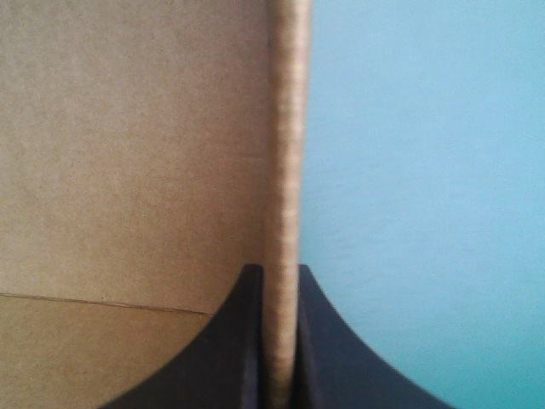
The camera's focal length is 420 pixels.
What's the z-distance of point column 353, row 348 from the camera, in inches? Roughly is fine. The camera is 3 in from point column 353, row 348.
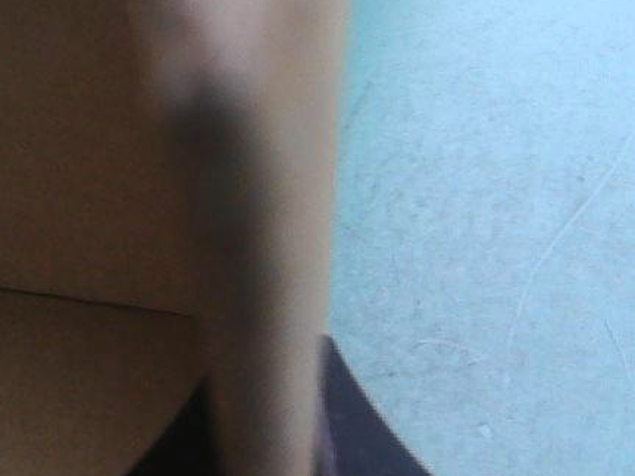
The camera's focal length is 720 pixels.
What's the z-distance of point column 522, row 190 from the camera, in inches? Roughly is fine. The camera is 9 in from point column 522, row 190.
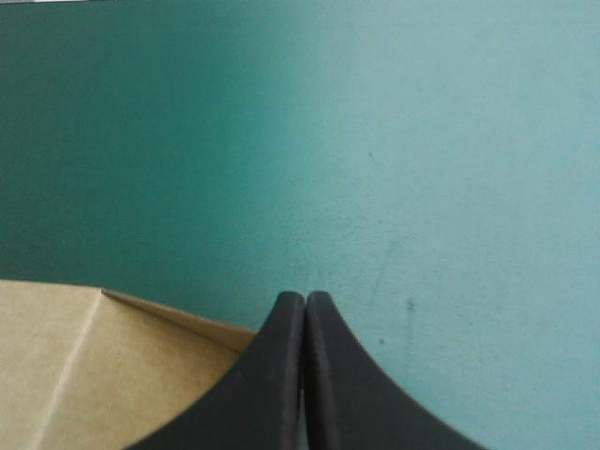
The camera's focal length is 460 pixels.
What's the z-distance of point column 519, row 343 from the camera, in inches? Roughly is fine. The camera is 14 in from point column 519, row 343.
